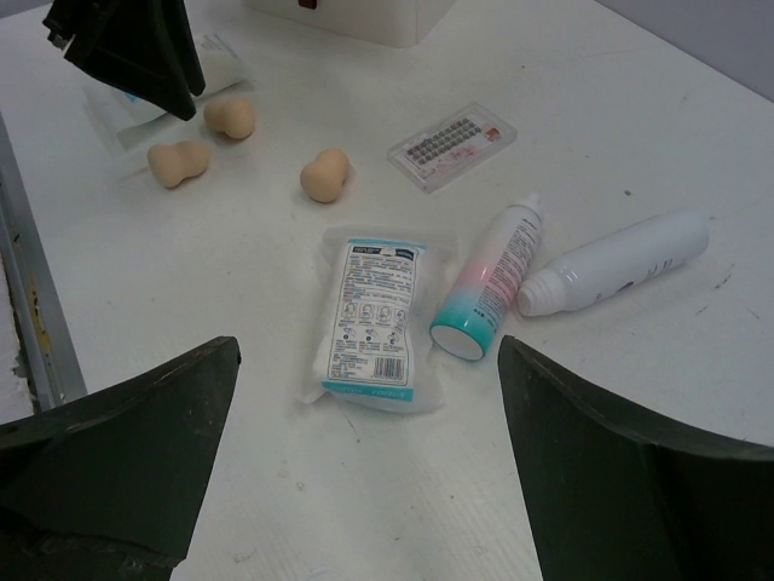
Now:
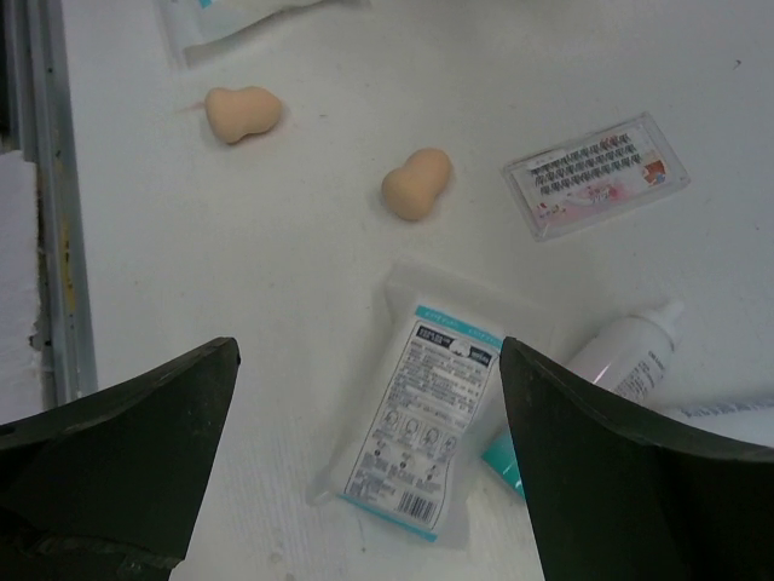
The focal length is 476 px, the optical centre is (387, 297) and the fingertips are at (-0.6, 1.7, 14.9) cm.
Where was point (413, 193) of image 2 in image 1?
[325, 174]
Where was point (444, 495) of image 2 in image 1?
[408, 353]
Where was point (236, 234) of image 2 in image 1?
[191, 246]
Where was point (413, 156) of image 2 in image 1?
[318, 154]
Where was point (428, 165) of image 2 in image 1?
[331, 156]
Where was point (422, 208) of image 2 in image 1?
[335, 188]
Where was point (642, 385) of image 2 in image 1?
[525, 241]
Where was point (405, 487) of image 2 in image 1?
[375, 354]
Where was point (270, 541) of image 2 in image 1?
[275, 462]
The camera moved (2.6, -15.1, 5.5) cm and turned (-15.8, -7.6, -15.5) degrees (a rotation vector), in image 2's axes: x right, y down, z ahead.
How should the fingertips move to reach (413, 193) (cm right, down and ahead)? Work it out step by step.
In image 1: (325, 174)
Lens distortion: small
With the camera's turn undone = (325, 174) rotated by (15.8, 7.6, 15.5) degrees = (443, 16)
Parallax in y = 16 - 193 = -177 px
Pixels from centre = 16 - 297 = -281 px
Depth = (focal length · move down - pixels from centre · move ahead) / parallax = (476 · (-15.1) - (-281) · 5.5) / (-177) = (-7187.6 - (-1545.5)) / (-177) = -5642.1 / (-177) = 31.9 cm
Right of the camera = (x - centre x) · depth / focal length = (413 - 387) · 31.9 / 476 = 1.7 cm
Down from the camera = (y - centre y) · depth / focal length = (193 - 297) · 31.9 / 476 = -7.0 cm
Offset = (right, down, depth) - fingertips = (1.7, -7.0, 31.9) - (-0.6, 1.7, 14.9) = (2.3, -8.7, 17.0) cm
If I closed now, would that point be between the fingertips? no
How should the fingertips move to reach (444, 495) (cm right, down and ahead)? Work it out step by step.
In image 1: (408, 353)
Lens distortion: small
With the camera's turn undone = (408, 353) rotated by (15.8, 7.6, 15.5) degrees = (474, 235)
Parallax in y = 235 - 495 = -260 px
Pixels from centre = 235 - 297 = -62 px
Depth = (focal length · move down - pixels from centre · move ahead) / parallax = (476 · (-15.1) - (-62) · 5.5) / (-260) = (-7187.6 - (-341)) / (-260) = -6846.6 / (-260) = 26.3 cm
Right of the camera = (x - centre x) · depth / focal length = (444 - 387) · 26.3 / 476 = 3.1 cm
Down from the camera = (y - centre y) · depth / focal length = (495 - 297) · 26.3 / 476 = 10.9 cm
Offset = (right, down, depth) - fingertips = (3.1, 10.9, 26.3) - (-0.6, 1.7, 14.9) = (3.7, 9.2, 11.4) cm
If I closed now, would that point be between the fingertips? no
